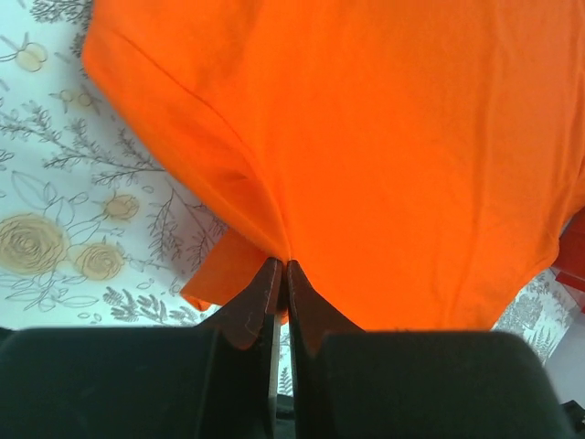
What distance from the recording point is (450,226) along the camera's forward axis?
1.307 ft

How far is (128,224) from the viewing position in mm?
236

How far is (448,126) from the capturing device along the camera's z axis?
0.347 meters

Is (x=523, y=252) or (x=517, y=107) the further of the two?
(x=523, y=252)

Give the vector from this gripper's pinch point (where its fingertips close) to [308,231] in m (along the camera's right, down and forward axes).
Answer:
(0.021, -0.010, 0.157)

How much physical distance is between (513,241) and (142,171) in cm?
47.0

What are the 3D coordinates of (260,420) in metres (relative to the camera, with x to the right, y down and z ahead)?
(-0.005, 0.039, 0.070)

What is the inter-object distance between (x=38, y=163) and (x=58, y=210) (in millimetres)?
30

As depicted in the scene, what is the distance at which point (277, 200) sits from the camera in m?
0.279

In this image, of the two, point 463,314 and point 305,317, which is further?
point 463,314

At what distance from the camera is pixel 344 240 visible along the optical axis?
33.0 cm

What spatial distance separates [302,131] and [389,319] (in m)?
0.238

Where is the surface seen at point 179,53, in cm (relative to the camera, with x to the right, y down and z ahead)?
(-6.4, -10.3, 21.6)

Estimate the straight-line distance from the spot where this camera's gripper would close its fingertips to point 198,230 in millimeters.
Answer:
128

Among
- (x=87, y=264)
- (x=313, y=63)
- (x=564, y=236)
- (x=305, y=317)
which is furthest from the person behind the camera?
(x=564, y=236)

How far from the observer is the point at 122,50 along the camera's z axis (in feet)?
0.650

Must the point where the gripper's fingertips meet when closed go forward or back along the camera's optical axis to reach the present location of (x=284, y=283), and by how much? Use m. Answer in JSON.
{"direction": "back", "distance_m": 0.031}

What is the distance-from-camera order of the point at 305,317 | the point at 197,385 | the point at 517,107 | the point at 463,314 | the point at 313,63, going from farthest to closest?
1. the point at 463,314
2. the point at 517,107
3. the point at 313,63
4. the point at 305,317
5. the point at 197,385

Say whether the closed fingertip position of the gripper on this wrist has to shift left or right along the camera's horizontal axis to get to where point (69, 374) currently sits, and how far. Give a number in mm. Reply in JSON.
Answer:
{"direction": "left", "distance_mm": 18}

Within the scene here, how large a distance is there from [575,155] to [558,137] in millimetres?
47

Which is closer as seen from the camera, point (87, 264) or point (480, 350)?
point (480, 350)

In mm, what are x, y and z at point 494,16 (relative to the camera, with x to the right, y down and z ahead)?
(197, -194, 332)

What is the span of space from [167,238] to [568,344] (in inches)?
31.44

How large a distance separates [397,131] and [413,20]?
0.089 metres

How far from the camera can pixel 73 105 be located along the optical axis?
20.1cm

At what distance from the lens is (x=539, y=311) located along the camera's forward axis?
59.3cm

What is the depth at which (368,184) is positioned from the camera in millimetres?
322
